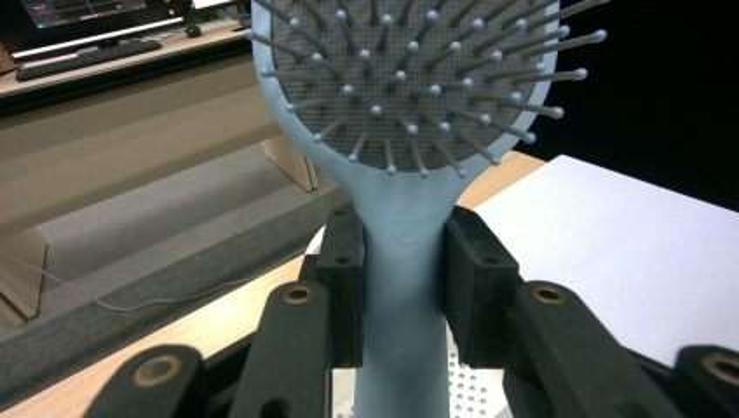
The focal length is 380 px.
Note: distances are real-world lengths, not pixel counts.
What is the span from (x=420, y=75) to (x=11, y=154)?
1418 mm

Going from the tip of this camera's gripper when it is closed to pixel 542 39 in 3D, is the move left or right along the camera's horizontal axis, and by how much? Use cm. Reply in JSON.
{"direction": "right", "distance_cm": 2.4}

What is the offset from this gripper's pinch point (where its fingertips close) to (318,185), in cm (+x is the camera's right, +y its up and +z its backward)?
(-26.0, 12.4, -172.2)

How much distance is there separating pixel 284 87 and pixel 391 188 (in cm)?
3.2

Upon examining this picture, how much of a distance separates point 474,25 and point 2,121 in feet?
4.581

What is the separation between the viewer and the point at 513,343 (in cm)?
7.3

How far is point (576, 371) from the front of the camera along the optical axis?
5.2 centimetres

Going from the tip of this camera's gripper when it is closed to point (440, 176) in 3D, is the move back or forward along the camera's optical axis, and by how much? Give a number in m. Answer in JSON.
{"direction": "back", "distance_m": 0.031}

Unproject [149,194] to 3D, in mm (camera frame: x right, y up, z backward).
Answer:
(-1152, 80, -1964)

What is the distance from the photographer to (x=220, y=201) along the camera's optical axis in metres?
1.826

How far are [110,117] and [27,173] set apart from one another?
278mm

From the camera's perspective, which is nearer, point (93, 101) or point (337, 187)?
point (93, 101)

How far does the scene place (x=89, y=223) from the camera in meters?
1.805

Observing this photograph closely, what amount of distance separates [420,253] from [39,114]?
138.1 cm

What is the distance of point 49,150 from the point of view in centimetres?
110.4

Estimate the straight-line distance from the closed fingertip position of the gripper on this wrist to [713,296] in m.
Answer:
0.374

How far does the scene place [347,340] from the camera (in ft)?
0.256

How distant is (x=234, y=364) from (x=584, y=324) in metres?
0.060

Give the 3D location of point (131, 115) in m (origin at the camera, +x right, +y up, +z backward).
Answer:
(-0.750, 0.295, -1.182)

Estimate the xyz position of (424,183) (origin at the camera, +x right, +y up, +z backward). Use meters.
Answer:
(0.012, 0.006, -0.083)

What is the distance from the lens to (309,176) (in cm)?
175.2

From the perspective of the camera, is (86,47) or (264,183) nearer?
(86,47)

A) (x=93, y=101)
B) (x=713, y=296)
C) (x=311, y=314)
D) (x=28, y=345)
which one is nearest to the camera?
(x=311, y=314)

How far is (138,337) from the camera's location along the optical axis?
1.219 metres

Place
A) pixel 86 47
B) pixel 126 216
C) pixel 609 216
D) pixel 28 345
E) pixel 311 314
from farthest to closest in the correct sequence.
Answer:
pixel 126 216 > pixel 86 47 > pixel 28 345 > pixel 609 216 > pixel 311 314

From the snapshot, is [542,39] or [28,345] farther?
[28,345]

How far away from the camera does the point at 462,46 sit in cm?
7.8
